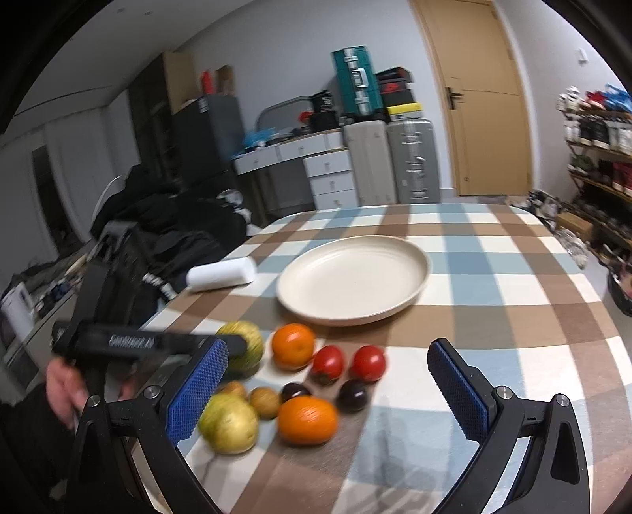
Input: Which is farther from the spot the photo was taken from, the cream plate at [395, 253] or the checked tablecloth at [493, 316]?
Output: the cream plate
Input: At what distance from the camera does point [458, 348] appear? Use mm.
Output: ~213 millimetres
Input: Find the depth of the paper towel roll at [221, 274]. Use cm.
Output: ~39.8 centimetres
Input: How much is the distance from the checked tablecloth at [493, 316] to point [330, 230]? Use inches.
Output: ~16.4 inches
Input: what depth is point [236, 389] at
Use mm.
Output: ~191 millimetres
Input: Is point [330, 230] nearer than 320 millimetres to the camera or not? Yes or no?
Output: no
